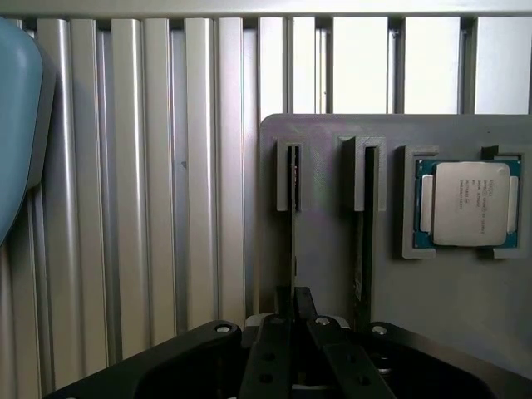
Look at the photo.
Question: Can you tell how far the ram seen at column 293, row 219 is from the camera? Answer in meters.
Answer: Roughly 0.155 meters

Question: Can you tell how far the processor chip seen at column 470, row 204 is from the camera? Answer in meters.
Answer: Roughly 0.162 meters

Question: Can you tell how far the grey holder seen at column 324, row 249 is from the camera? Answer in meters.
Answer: Roughly 0.178 meters

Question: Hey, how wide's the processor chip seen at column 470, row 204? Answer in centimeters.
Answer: Roughly 5.1 centimeters

